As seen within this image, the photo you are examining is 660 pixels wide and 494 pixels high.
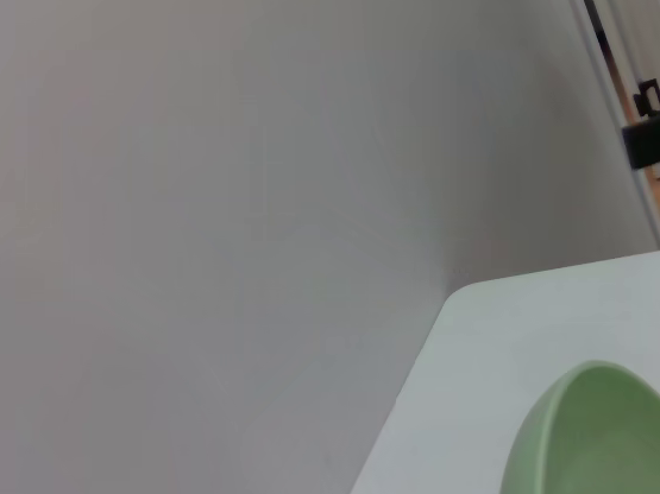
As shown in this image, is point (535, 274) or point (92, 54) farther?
point (535, 274)

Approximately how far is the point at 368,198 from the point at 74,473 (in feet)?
1.323

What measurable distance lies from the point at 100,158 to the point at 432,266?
454 millimetres

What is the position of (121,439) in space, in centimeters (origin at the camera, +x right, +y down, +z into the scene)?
(-12.3, 11.5, 42.7)

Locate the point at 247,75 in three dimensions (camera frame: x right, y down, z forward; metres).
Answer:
(-0.066, -0.137, 0.581)

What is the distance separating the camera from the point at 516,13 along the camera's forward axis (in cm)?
122.9

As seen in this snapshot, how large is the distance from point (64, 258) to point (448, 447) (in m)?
0.345

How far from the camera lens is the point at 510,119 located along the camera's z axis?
1121 mm

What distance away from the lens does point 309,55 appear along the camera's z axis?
66.3 centimetres

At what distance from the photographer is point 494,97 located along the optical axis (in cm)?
107.3

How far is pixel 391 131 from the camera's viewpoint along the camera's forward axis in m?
0.781

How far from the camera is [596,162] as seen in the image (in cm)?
154.0

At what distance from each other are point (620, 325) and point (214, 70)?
1.298 feet

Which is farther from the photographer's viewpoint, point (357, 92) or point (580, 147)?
point (580, 147)

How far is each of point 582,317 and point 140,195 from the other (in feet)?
1.350

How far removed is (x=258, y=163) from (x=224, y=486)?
24.7 cm

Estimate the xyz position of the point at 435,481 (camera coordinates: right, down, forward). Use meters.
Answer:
(0.082, 0.183, 0.565)

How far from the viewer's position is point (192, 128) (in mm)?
517

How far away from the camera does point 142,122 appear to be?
1.567 ft

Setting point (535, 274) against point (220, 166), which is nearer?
point (220, 166)

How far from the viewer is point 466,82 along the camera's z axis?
3.243 feet

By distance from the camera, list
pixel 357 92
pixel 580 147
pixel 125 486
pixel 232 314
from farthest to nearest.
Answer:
pixel 580 147 → pixel 357 92 → pixel 232 314 → pixel 125 486

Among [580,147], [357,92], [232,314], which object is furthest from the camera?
[580,147]
